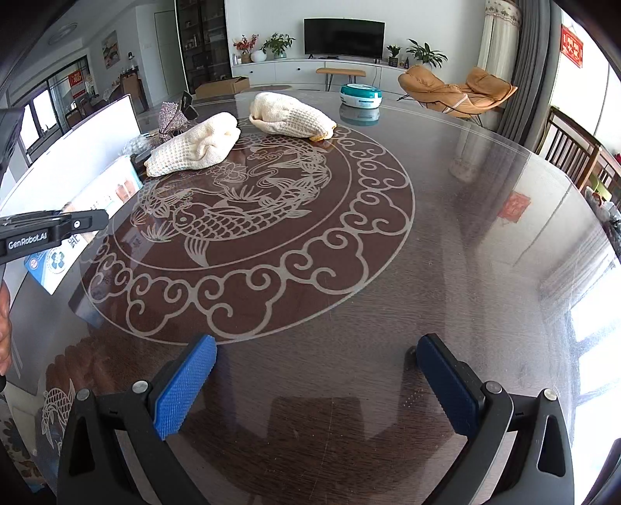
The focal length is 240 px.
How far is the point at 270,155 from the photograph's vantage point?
22.5 centimetres

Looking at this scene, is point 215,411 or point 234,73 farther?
point 234,73

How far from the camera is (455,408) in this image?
2.52 inches

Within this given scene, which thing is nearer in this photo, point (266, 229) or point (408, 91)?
point (266, 229)

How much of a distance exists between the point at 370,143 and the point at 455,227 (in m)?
0.14

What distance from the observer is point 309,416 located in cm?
9.4

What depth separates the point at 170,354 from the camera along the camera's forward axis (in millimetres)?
108

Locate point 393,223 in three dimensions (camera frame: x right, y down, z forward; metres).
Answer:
(0.057, -0.031, 0.164)

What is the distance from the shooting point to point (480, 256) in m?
0.15

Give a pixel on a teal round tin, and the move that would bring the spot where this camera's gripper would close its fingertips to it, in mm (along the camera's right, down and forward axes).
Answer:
[363,95], offset (79, -313, 180)

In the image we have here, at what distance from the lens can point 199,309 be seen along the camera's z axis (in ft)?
0.41

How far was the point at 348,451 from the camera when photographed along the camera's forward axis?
83mm

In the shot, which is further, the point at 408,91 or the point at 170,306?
the point at 408,91

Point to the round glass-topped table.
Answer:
(466, 233)

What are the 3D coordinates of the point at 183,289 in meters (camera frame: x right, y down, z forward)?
(-0.081, 0.014, 0.133)

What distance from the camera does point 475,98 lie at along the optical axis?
1.13 meters

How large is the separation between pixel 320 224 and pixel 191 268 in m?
0.09

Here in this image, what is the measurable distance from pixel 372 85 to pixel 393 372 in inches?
109.70

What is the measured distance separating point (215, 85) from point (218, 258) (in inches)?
120.88
